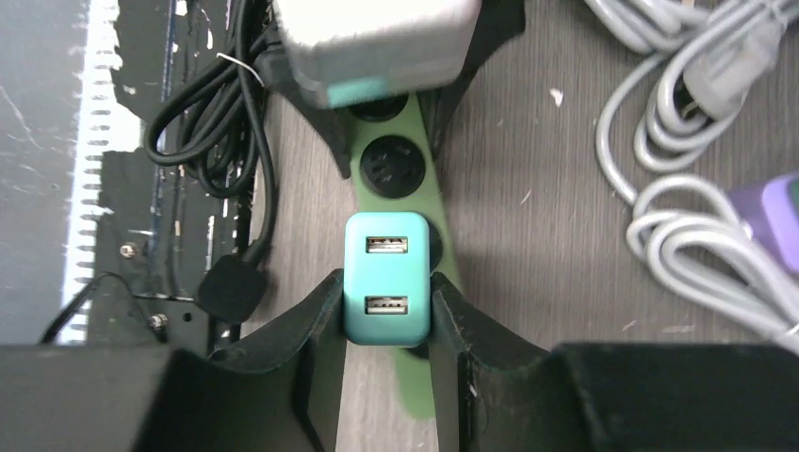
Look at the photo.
Query: In the real world, how long is the teal plug at pixel <386, 235> (millimeters)? Just the number.
Result: 39
Query: Can the hand, opened 11 millimetres, get around the teal plug at pixel <386, 235>?
Result: no
Query: What's the distance to the teal plug at pixel <386, 235> from the camera position (millimeters)? Just the number.
Result: 120
